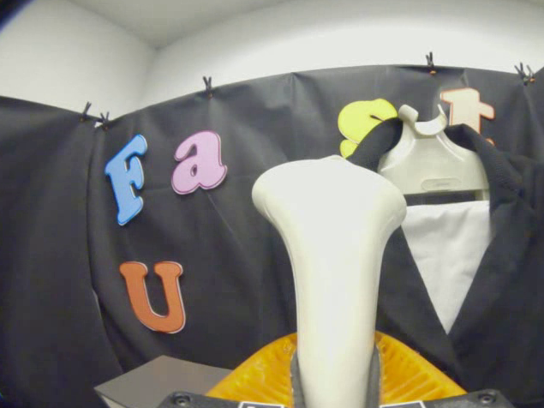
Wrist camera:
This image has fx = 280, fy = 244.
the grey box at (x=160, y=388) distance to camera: 482 mm
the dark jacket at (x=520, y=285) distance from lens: 192 mm
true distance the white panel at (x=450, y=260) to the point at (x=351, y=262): 199 mm
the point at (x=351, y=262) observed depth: 112 mm
